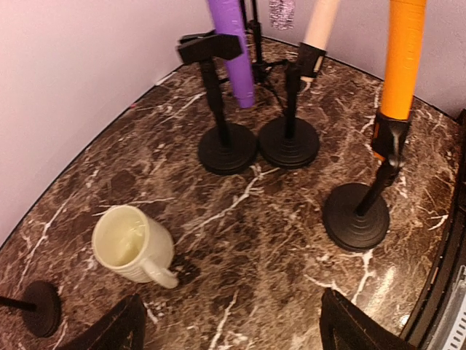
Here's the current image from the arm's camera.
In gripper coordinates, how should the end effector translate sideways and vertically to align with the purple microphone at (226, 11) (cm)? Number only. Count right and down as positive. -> (-0.5, -15.4)
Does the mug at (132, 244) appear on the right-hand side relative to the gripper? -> no
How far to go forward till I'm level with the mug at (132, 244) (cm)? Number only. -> 22.1
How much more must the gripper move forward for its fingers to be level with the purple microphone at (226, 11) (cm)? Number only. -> 21.1
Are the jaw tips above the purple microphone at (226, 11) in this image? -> no
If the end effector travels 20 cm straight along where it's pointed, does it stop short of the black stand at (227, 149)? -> yes
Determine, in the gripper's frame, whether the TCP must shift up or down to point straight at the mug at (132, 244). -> down
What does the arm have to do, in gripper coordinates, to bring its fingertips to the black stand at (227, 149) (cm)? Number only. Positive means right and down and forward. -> (-0.4, 4.7, 35.1)
